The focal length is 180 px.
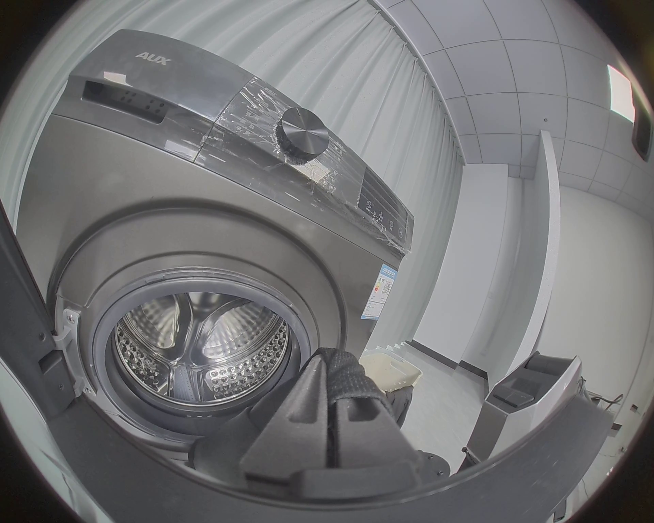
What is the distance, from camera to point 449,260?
80.27 inches

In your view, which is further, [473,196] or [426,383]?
[473,196]

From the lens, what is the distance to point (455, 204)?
2.02 m

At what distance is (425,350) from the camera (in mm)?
1980

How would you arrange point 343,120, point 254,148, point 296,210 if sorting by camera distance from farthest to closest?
point 343,120 > point 296,210 > point 254,148

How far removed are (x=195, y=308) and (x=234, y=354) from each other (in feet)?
0.69

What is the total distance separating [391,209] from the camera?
0.968 feet

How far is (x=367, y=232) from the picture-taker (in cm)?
26.7

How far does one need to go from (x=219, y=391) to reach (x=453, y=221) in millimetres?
2826

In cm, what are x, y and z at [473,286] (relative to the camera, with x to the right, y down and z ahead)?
(182.0, 31.5, 179.1)

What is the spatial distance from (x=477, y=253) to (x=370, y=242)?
7.949 ft

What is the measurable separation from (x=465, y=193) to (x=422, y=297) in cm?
164.9

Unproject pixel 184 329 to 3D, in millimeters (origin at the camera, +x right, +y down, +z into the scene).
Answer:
(-388, 185, 384)

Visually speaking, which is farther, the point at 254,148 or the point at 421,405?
the point at 421,405

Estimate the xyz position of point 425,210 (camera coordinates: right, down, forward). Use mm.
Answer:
(925, -475, 1492)

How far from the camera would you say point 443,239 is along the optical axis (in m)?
1.95

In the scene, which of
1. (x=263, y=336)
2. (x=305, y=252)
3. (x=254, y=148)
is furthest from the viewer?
(x=263, y=336)

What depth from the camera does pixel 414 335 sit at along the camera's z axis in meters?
2.12

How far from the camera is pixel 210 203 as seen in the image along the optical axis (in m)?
0.14

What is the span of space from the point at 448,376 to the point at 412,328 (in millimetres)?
725

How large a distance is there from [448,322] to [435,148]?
201.0cm

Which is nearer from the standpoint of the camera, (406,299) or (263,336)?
(263,336)

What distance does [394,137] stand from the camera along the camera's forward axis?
1027 mm
